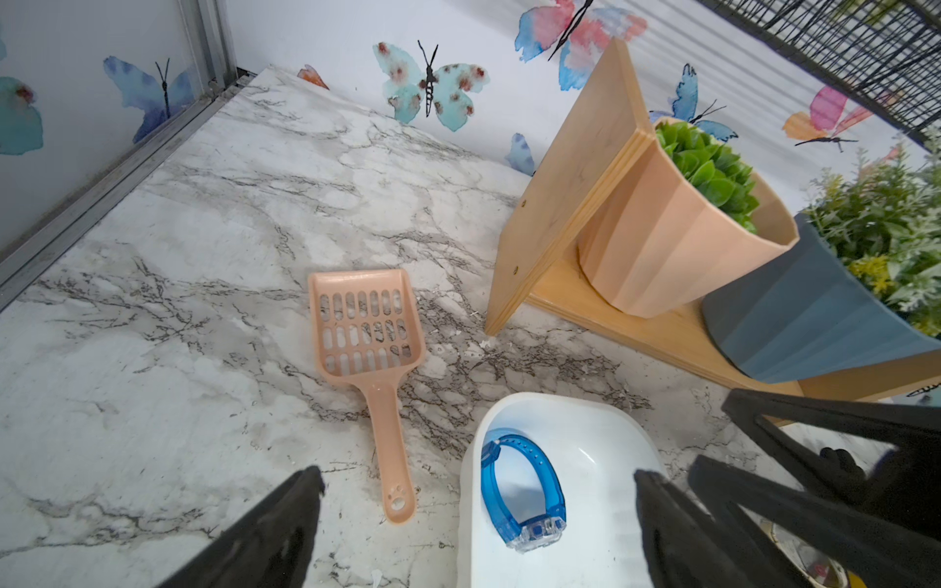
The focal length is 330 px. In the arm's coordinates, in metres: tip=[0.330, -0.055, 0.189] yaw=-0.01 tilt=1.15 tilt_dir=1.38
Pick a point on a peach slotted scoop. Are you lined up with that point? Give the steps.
Peach slotted scoop: at (366, 325)
Going straight down, the gripper lands at: (382, 533)
Offset right in the image ≈ -0.039 m
Offset up in the image ≈ 0.149 m
Image right, in the arm's axes = (cos(yaw), sin(yaw)) = (cos(-0.01), sin(-0.01)) = (1.000, -0.010)
Image up, in the arm's axes = (-sin(yaw), cos(yaw)) = (0.010, 1.000)
Move = offset right * image right + offset up * image up = -0.039 * (1.000, -0.010) + 0.149 * (0.010, 1.000) = (-0.038, 0.149) m
New position = tip + move = (0.330, -0.055) + (-0.038, 0.149) = (0.292, 0.094) m
Length of the move = sqrt((-0.038)^2 + 0.149^2) = 0.154 m
Lined up (within 0.02 m)? 0.154 >= 0.02, so no
